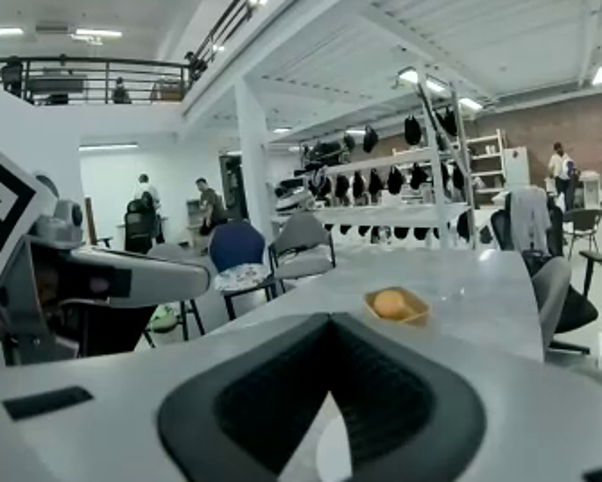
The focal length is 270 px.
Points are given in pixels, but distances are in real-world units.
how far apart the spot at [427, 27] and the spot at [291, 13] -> ~151 centimetres
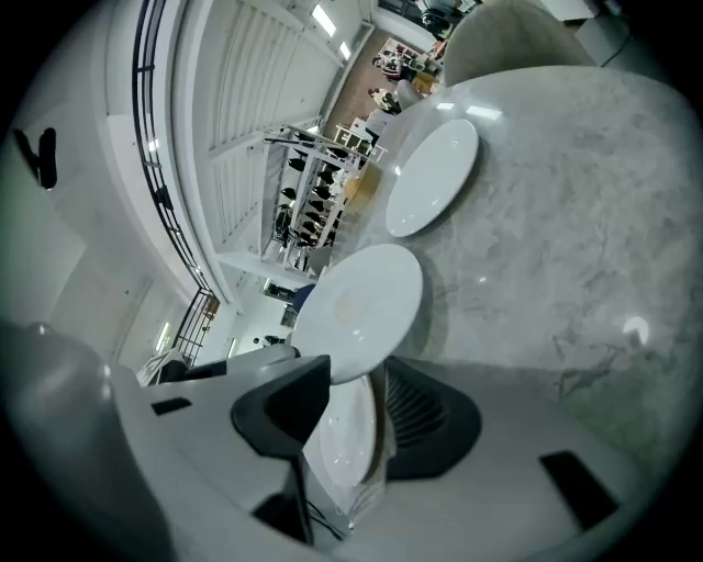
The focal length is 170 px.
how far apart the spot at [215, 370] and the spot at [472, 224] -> ~23 centimetres
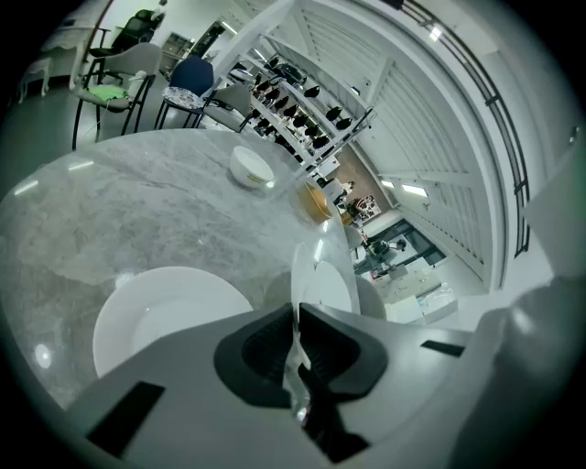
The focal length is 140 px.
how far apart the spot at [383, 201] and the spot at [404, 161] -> ~191 centimetres
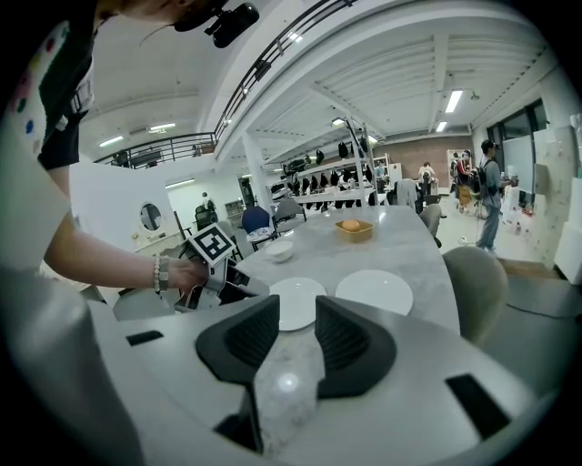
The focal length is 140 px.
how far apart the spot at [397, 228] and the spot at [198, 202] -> ~498 centimetres
